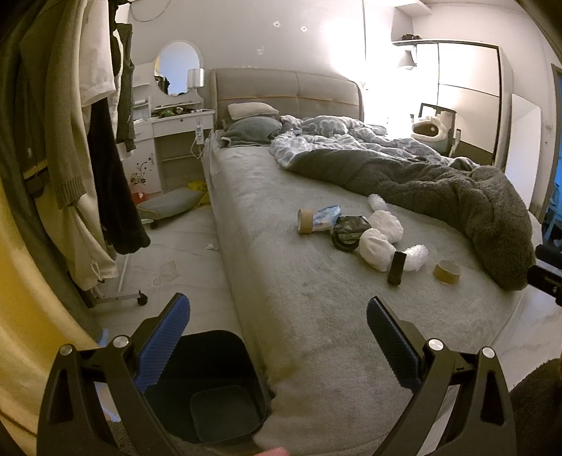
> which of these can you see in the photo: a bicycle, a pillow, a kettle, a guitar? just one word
pillow
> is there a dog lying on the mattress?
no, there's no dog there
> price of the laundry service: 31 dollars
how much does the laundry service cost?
the laundry service costs 31 dollars.
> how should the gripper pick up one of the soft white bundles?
pinch it gently around the middle
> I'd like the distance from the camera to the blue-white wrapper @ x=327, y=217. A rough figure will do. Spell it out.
Thirty-eight centimetres
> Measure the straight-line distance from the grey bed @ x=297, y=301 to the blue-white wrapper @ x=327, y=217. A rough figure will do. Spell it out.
Seventeen centimetres
